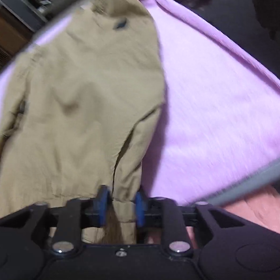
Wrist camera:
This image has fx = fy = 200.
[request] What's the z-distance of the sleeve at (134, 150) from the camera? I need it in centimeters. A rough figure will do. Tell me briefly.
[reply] Looks like 15 cm.
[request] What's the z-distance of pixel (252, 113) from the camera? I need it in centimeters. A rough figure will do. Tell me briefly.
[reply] Looks like 17 cm.
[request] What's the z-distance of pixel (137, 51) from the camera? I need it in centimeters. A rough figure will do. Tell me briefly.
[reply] Looks like 23 cm.
